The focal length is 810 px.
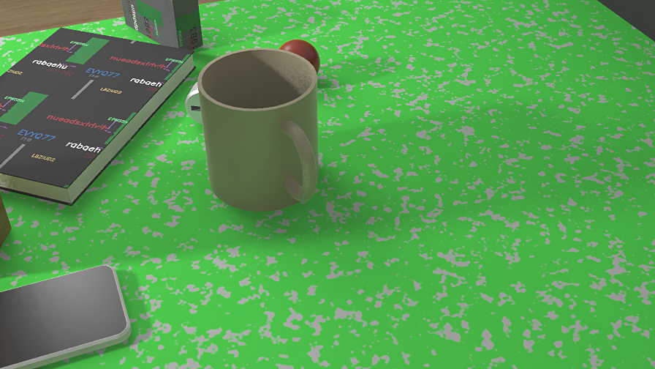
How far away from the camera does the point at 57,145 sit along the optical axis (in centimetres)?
65.6

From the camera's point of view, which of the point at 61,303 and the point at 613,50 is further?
the point at 613,50

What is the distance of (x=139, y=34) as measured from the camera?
838mm

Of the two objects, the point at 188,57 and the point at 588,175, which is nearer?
the point at 588,175

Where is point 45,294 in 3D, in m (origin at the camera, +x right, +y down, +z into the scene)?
(-0.189, 0.074, 0.542)

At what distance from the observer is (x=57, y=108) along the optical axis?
69.8 centimetres

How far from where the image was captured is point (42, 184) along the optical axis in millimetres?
624

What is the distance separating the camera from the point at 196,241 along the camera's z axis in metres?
0.593

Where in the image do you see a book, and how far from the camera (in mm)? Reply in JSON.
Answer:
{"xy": [80, 108], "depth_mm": 697}

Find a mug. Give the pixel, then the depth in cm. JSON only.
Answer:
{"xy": [260, 136], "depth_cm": 57.5}

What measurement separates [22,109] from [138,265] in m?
0.216

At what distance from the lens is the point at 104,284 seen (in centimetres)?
54.9

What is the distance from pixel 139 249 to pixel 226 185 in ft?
0.263

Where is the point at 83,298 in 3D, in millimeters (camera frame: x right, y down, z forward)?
(-163, 76, 539)

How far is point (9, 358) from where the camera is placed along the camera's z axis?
1.642 ft

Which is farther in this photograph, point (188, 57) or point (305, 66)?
point (188, 57)

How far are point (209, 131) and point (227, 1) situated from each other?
0.345 m

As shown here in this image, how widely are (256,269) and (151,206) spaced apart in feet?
0.362

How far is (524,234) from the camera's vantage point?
598mm
